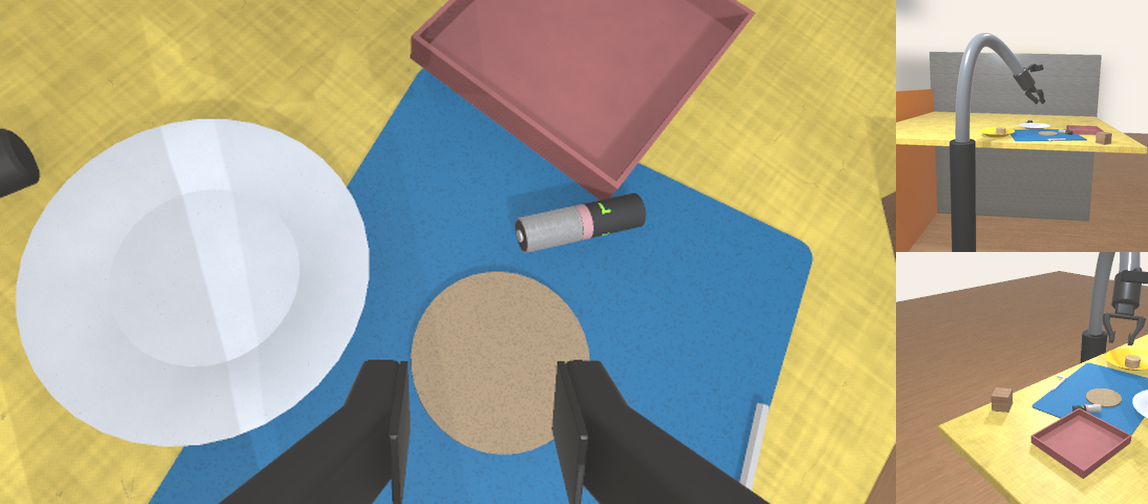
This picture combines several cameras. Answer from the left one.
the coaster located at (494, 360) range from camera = 11 inches
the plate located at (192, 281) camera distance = 11 inches
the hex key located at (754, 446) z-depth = 11 inches
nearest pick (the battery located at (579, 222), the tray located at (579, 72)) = The battery
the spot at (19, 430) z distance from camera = 10 inches
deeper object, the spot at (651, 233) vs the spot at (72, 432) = The spot at (651, 233)
